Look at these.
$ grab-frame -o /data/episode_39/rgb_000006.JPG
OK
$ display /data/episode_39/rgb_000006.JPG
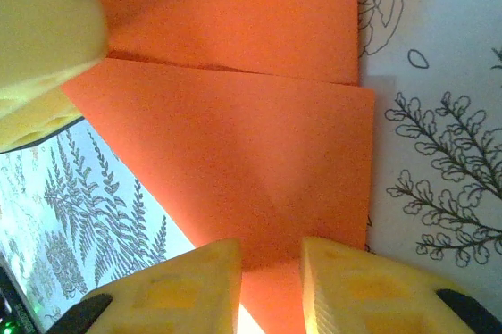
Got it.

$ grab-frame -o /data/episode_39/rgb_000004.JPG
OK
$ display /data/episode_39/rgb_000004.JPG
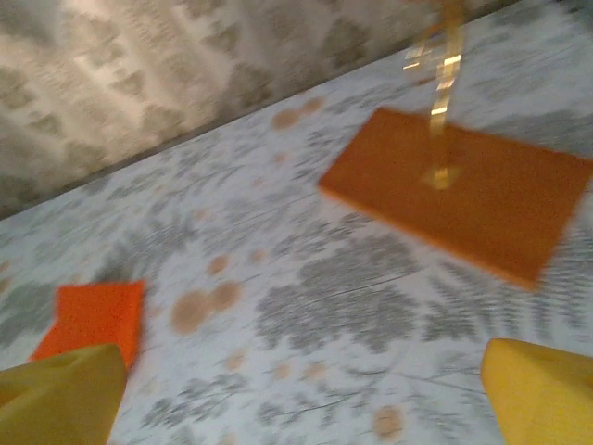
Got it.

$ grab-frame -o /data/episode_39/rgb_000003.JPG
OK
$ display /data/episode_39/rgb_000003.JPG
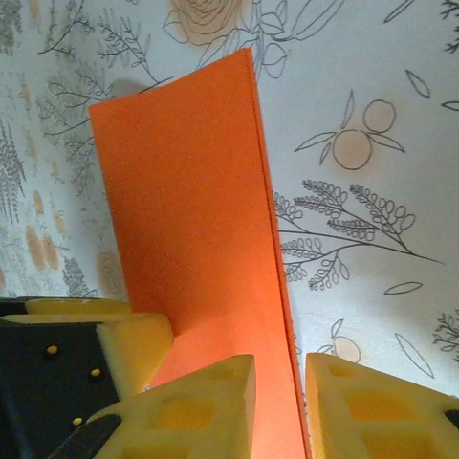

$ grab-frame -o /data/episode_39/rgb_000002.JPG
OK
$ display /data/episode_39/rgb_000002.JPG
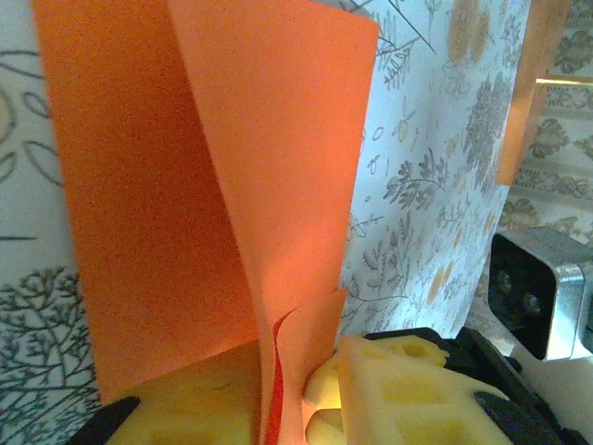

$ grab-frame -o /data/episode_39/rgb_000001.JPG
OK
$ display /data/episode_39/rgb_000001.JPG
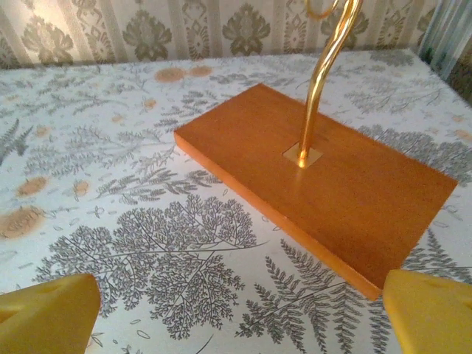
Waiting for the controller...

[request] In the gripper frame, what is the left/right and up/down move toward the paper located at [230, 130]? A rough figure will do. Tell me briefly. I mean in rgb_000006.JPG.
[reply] Correction is 1 centimeter left and 3 centimeters up.
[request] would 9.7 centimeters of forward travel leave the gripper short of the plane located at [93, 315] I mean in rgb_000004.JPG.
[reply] yes
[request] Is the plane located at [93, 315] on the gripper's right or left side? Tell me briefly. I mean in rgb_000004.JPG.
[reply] left
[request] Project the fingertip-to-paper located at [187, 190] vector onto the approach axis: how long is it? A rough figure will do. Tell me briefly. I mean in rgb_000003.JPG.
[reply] That'd be 7 centimeters.
